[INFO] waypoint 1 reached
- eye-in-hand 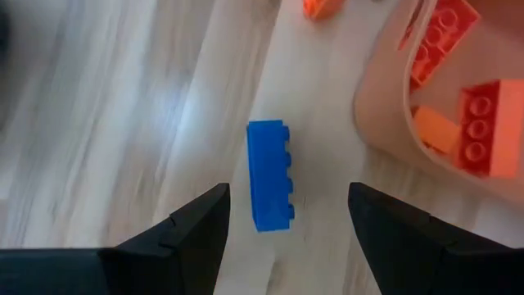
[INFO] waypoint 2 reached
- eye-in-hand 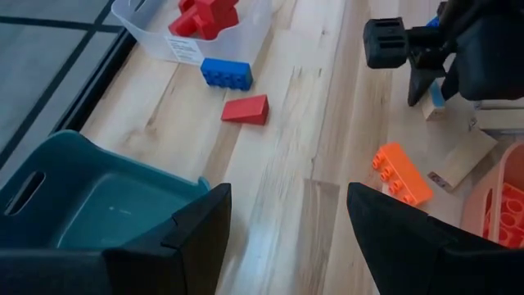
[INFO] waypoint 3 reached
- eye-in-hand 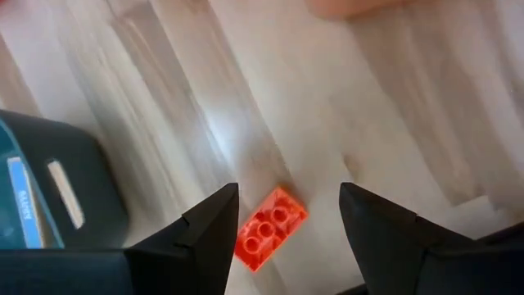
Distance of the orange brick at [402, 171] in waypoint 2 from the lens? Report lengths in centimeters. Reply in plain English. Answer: Roughly 25.9cm.
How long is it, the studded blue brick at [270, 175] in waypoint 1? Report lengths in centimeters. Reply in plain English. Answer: 6.6cm or so.
